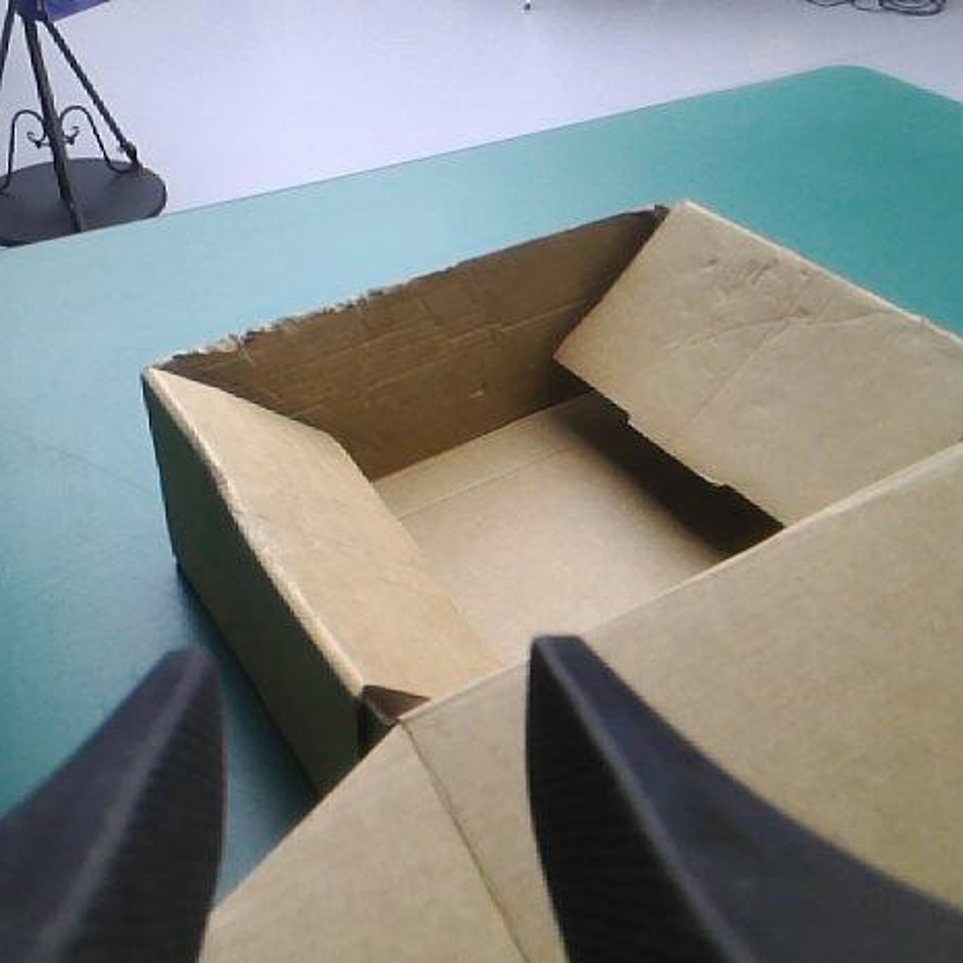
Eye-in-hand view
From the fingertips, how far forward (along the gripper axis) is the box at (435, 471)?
14.4 in
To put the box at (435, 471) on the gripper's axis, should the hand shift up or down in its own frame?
Down
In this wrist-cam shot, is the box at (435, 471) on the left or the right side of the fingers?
Right
